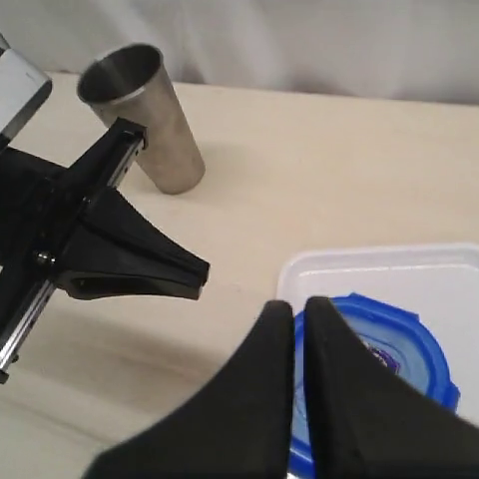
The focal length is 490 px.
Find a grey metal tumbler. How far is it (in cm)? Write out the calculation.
Pixel: (145, 114)
Edges: (110, 52), (166, 193)
Size in the image = √((166 − 110)² + (193 − 52)²) = 152 px
Real size ≈ 16.2 cm
Distance = focal length × real size / size in the image = 490 × 16.2 / 152 = 52.2 cm
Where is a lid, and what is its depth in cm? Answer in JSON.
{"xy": [404, 349], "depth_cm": 22.9}
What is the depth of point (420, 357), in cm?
22.6
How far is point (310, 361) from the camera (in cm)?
9.5
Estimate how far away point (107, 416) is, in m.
0.437
